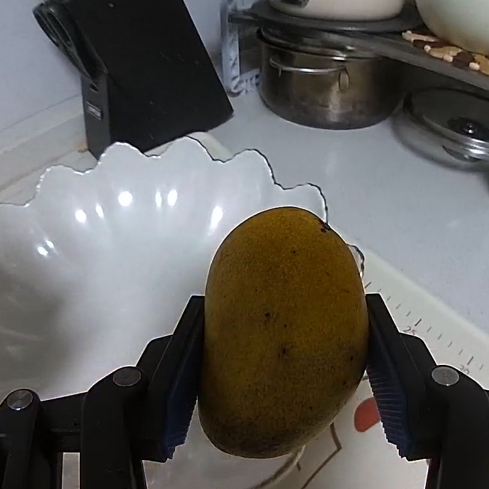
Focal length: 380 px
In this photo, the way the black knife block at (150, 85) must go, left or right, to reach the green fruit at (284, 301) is right.
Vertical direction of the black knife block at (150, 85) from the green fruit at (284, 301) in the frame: up
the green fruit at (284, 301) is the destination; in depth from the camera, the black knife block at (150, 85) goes closer
